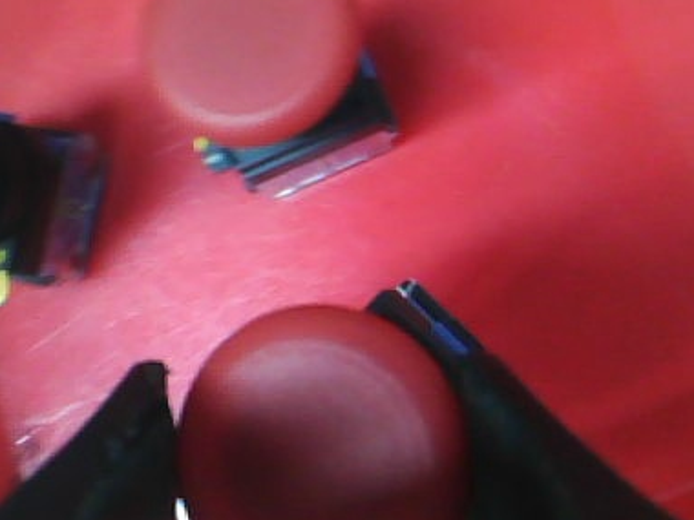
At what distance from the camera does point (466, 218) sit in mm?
220

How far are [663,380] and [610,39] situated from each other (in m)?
0.082

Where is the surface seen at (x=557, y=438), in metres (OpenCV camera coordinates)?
(0.022, 0.018, 0.096)

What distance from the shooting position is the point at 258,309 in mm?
223

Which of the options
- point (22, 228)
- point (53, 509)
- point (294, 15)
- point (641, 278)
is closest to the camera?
point (53, 509)

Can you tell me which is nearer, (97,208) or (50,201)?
(50,201)

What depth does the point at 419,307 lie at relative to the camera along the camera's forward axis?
4.69 inches

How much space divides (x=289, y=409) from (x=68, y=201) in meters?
0.120

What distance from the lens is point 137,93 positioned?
23.0cm

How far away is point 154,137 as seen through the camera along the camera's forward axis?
0.229 m

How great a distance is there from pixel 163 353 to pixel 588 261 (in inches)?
4.14

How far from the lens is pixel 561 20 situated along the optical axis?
22.2 cm

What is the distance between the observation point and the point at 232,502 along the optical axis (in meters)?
0.105

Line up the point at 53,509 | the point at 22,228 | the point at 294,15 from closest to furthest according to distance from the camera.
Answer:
the point at 53,509
the point at 294,15
the point at 22,228

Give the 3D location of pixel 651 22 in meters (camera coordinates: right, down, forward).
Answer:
(0.074, -0.058, 0.221)

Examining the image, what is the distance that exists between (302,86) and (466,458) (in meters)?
0.069

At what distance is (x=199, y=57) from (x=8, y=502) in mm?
89

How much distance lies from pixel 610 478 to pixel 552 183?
0.139 metres

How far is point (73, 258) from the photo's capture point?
21.7 centimetres

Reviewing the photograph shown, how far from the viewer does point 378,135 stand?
0.663 ft

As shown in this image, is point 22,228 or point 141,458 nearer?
point 141,458

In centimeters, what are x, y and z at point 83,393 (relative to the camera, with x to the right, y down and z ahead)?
(-6.5, 3.3, 22.3)

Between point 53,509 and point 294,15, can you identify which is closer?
point 53,509
